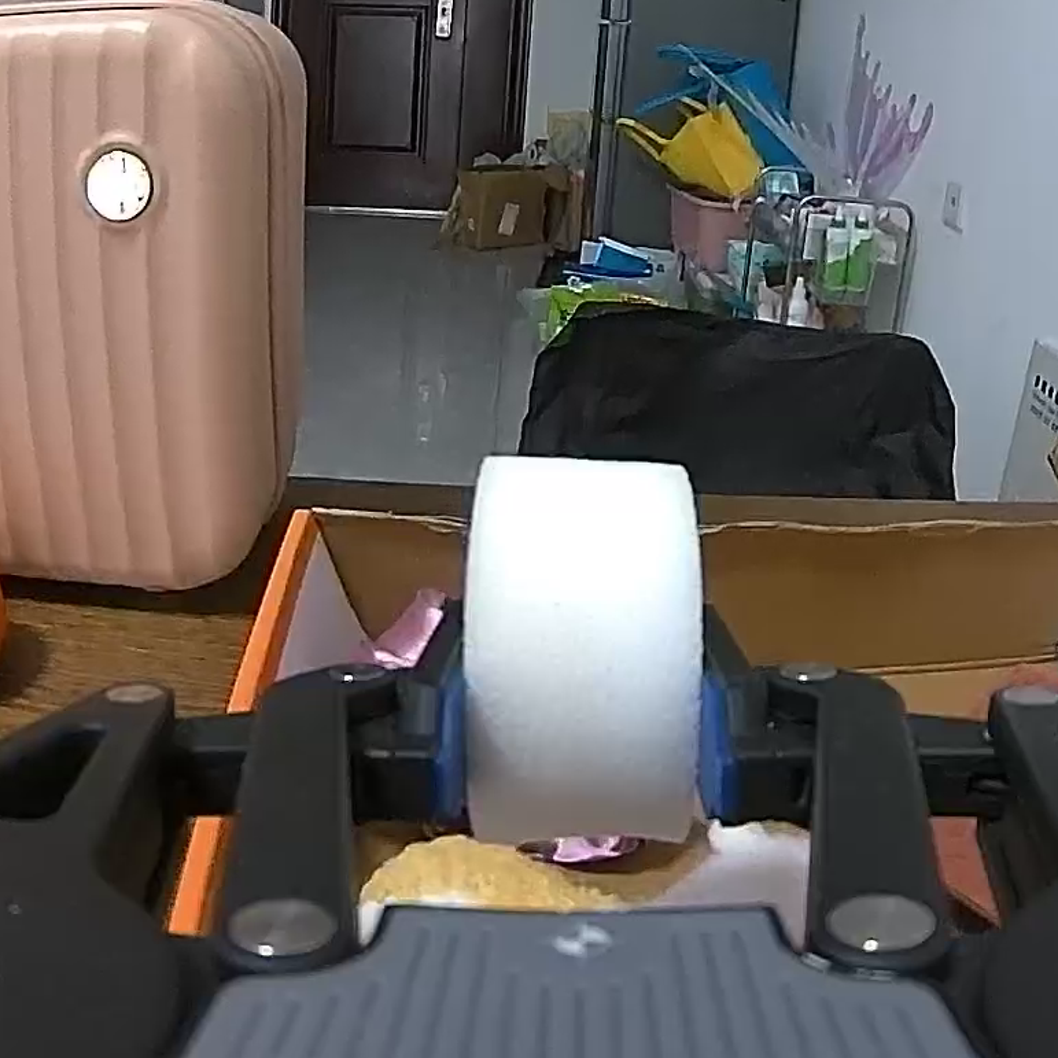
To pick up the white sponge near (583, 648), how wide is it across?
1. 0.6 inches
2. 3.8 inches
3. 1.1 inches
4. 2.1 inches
3
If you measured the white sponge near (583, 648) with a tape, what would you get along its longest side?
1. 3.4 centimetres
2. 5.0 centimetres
2
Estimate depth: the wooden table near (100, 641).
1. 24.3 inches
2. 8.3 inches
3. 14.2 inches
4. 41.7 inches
3
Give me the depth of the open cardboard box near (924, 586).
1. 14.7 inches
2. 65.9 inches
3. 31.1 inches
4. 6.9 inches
1
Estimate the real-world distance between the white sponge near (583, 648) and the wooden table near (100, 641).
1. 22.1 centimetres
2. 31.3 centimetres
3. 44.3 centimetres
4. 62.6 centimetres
2
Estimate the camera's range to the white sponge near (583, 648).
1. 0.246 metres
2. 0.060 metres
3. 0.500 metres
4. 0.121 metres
4
